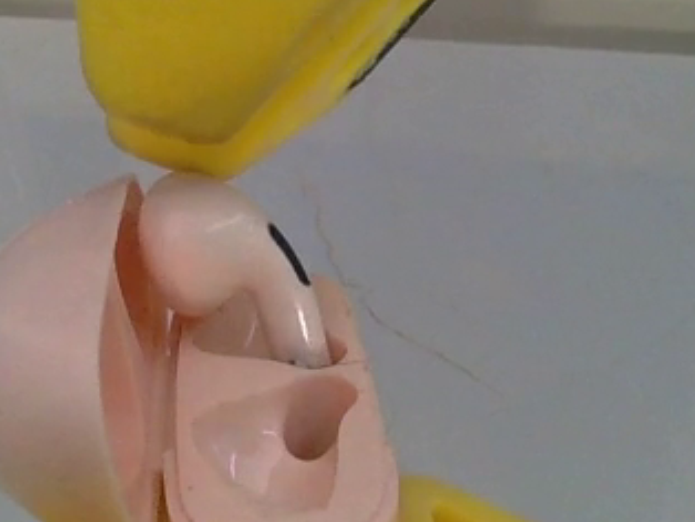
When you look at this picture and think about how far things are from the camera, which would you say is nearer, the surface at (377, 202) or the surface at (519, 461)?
The surface at (519, 461)
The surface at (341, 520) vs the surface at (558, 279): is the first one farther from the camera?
No
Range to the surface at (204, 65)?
7.3 centimetres
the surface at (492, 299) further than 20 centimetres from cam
Yes
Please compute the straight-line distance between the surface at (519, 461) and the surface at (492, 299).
8.6 centimetres
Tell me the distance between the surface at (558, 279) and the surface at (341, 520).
32.2 centimetres
